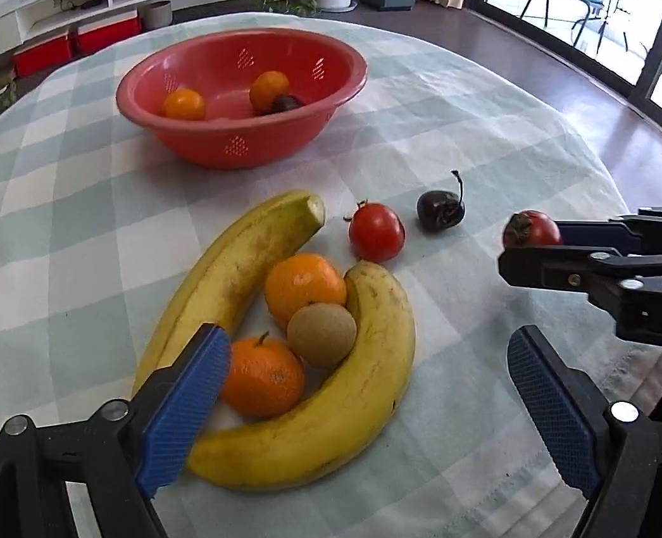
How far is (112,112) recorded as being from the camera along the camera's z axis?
322 millimetres

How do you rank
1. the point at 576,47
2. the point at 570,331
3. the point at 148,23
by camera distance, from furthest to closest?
the point at 576,47 > the point at 148,23 > the point at 570,331

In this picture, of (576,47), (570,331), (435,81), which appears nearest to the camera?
(570,331)

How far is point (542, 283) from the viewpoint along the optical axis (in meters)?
0.143

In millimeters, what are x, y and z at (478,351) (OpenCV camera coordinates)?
(76, 45, 192)

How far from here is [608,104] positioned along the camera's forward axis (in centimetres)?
149.1

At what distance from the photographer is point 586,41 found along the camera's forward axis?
188.5 centimetres

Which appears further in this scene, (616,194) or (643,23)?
(643,23)

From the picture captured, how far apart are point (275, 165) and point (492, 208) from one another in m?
0.159

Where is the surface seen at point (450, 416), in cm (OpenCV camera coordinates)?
(5.5, 7.1, 17.1)

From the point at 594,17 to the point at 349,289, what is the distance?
3.012 m

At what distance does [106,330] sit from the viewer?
191 millimetres

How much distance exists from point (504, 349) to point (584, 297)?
74 mm

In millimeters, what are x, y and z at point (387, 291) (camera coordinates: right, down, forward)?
(27, 11, 186)

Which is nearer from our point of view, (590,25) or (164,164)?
(164,164)

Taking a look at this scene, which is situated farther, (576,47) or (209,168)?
(576,47)

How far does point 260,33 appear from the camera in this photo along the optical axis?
0.319 m

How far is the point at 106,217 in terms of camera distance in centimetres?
24.0

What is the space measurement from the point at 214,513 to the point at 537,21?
9.872 feet

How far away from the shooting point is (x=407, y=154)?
0.290 m

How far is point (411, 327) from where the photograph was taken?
177 mm

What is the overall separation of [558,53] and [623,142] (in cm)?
91.8

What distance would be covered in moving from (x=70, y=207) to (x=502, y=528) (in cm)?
32.7
